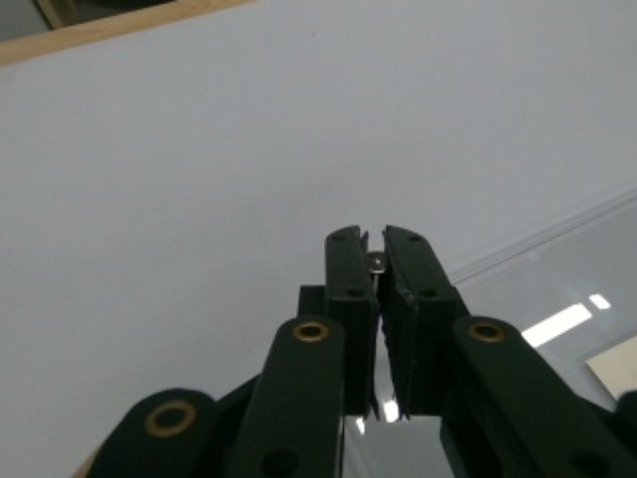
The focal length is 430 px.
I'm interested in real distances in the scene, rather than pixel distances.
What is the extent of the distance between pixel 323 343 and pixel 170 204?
0.23 m

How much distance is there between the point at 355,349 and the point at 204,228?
187 millimetres

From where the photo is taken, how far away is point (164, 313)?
0.758ft

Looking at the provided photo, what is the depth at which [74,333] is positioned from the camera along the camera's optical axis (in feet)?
0.81

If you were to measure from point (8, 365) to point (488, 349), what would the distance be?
287 mm

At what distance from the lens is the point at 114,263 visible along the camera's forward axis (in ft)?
0.86

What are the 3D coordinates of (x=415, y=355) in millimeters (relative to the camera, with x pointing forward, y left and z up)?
(80, -18, -22)

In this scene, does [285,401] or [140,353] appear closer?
[285,401]

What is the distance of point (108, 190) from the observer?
0.993 feet

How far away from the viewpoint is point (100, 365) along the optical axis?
23.0cm

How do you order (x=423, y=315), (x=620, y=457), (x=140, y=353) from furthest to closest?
(x=140, y=353) > (x=423, y=315) > (x=620, y=457)

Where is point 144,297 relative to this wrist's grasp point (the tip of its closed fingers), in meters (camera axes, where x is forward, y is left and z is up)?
(0.128, 0.109, -0.025)

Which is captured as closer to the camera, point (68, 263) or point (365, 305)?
point (365, 305)

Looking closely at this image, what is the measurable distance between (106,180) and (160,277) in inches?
4.34

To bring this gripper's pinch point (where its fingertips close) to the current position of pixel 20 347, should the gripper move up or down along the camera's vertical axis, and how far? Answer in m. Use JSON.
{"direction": "down", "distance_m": 0.057}

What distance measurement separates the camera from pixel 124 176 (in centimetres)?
30.5

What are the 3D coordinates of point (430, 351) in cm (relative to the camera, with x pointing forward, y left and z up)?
(8.0, -2.1, -2.1)

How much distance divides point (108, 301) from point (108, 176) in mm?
106

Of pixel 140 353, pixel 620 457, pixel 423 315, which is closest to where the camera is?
pixel 620 457

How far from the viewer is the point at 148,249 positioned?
260 millimetres

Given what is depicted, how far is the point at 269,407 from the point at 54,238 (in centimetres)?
29.3

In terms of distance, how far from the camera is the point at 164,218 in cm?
26.9

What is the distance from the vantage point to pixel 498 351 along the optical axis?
68mm

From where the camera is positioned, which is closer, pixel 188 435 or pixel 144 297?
pixel 188 435

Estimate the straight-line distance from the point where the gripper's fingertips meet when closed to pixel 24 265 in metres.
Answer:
0.27

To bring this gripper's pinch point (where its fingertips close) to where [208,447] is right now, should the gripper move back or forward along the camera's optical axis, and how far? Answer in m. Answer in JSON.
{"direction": "back", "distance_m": 0.056}

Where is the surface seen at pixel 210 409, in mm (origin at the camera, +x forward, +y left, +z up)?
(61, 15, -24)
